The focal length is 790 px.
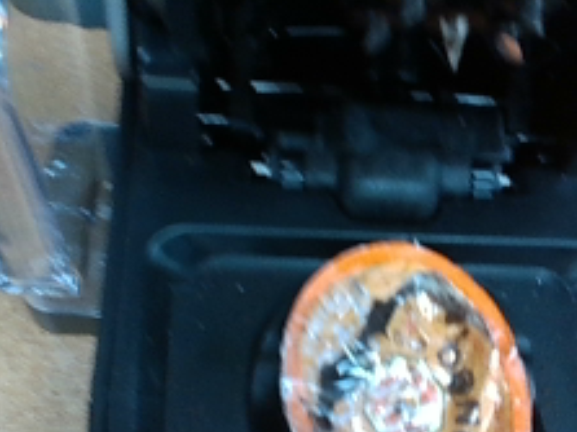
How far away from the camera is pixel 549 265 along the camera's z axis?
0.178 metres

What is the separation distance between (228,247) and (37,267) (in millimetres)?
119

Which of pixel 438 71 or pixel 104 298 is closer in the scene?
pixel 104 298

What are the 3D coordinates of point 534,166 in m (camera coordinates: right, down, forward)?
(0.057, -0.011, 0.183)

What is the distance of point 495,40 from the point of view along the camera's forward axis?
0.426 feet

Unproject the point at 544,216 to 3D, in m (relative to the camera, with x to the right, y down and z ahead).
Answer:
(0.057, 0.000, 0.176)

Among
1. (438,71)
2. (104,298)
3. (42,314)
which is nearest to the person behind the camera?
(104,298)

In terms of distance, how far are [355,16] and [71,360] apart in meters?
0.336

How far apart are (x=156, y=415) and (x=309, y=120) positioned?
0.229 feet

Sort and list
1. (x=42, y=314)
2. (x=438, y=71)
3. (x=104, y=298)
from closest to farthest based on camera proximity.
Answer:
(x=104, y=298) → (x=438, y=71) → (x=42, y=314)

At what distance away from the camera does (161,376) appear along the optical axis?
0.515ft

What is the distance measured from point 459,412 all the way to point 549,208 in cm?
5.5

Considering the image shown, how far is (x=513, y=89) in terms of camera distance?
185 mm

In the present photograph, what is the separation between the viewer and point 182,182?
0.558 feet

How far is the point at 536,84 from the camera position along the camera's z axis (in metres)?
0.186

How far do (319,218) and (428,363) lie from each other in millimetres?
39

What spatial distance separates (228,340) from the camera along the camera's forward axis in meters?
0.163

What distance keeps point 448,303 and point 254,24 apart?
7.1 cm

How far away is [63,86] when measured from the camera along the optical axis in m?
0.507

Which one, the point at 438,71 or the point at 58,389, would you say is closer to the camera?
the point at 438,71

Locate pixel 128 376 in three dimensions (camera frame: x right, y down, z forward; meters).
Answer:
(-0.030, 0.030, 0.150)

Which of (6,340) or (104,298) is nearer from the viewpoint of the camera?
(104,298)

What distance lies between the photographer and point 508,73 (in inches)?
7.26
